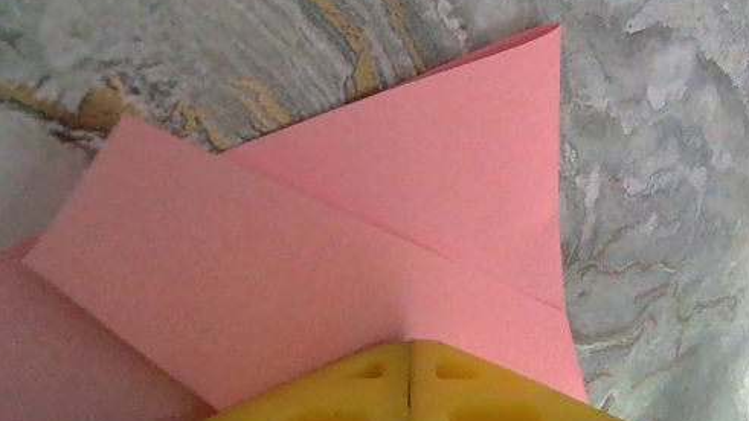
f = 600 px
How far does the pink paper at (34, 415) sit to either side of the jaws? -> 35 millimeters left.
